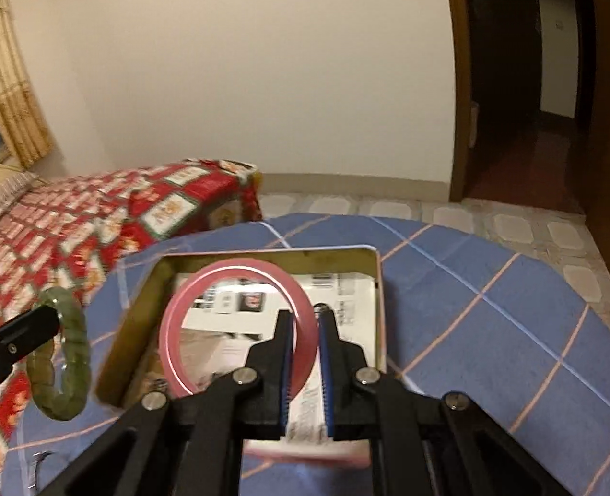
**Question:** Is the distance from the camera to the surface at (126, 407) greater than the distance to the surface at (238, 416)? Answer yes or no.
**Answer:** yes

**Question:** Is the camera closer to the surface at (358, 374) than to the blue checked cloth located at (501, 325)? Answer yes or no.
**Answer:** yes

**Question:** Which one is more in the foreground, the surface at (474, 155) or the surface at (264, 435)?
**Answer:** the surface at (264, 435)

**Question:** Estimate the distance between the camera and the surface at (342, 352). Give it in inches.
**Answer:** roughly 3.6 inches

**Question:** Work out how far the surface at (252, 373) is from the camera's viewpoint. Give it in inches.
**Answer:** roughly 3.1 inches

